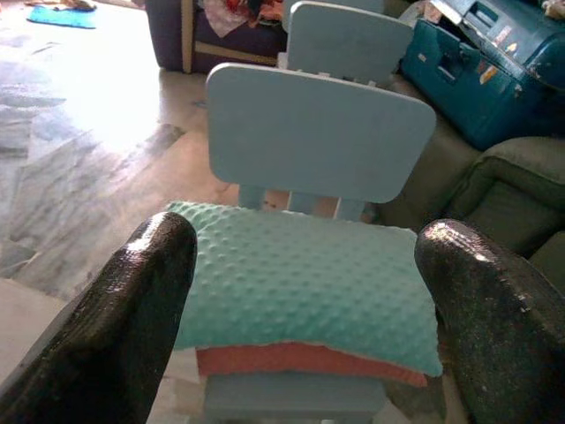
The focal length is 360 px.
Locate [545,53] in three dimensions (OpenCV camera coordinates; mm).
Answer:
(551, -330, 749)

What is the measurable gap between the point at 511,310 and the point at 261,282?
415 millimetres

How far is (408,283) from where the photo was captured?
515 mm

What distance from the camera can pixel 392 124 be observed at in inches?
22.84

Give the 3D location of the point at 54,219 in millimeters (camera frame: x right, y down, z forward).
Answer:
(-680, 30, 1040)

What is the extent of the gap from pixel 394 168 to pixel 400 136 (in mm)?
59

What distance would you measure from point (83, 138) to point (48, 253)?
57.6 cm

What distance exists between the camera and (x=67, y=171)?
1.203 metres

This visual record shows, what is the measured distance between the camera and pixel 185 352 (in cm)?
44.8

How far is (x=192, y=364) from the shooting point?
44.9cm

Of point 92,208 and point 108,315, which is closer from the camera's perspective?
point 108,315

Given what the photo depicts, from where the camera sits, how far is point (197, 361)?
45.4 centimetres

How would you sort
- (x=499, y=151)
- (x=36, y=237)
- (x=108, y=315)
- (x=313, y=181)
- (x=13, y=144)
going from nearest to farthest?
(x=108, y=315) → (x=313, y=181) → (x=499, y=151) → (x=36, y=237) → (x=13, y=144)

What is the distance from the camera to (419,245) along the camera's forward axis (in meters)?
0.102

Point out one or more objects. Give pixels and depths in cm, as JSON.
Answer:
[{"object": "pillow", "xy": [305, 286], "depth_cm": 46.8}]

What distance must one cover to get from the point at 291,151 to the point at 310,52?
587mm

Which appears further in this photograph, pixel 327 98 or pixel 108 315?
pixel 327 98

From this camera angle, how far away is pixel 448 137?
955 millimetres
